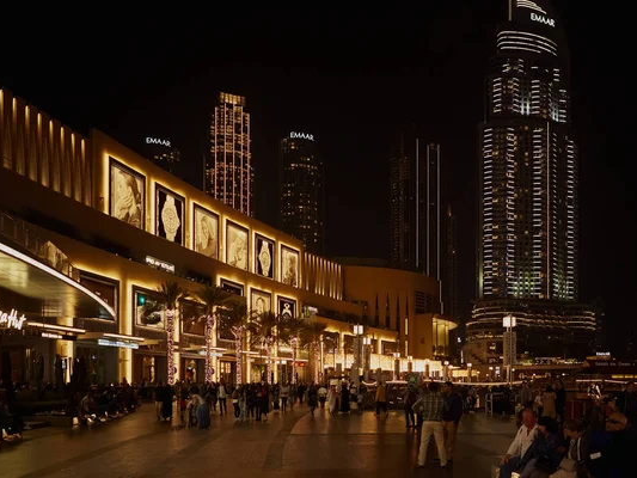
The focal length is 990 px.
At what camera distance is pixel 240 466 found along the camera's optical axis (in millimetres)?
19118

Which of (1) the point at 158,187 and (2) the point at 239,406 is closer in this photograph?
(2) the point at 239,406

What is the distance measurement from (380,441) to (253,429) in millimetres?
7371

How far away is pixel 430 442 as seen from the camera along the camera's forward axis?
964 inches

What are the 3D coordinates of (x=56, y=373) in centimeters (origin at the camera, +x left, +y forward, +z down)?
(1026, 3913, 527)

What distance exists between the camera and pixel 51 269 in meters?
29.9

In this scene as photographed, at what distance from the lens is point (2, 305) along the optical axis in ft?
127

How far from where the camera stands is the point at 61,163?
5830 centimetres

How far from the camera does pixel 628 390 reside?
21.2m

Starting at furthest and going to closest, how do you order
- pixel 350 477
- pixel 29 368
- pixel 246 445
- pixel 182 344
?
1. pixel 182 344
2. pixel 29 368
3. pixel 246 445
4. pixel 350 477

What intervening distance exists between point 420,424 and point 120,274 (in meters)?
34.9

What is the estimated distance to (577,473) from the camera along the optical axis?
438 inches

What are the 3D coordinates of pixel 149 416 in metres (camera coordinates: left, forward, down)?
(6.89, 40.76, 7.26)

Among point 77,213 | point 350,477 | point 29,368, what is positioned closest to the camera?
point 350,477

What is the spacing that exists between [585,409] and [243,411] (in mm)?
13934

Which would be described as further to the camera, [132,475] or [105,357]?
[105,357]

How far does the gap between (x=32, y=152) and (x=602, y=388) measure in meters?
32.7

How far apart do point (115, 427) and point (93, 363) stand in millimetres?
27236

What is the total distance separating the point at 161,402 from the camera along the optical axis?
37.4 m

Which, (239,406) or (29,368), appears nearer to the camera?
(239,406)

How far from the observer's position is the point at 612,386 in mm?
65776

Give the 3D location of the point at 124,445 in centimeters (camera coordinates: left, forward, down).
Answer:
(479, 2465, 510)

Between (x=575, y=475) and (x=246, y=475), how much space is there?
7.98m
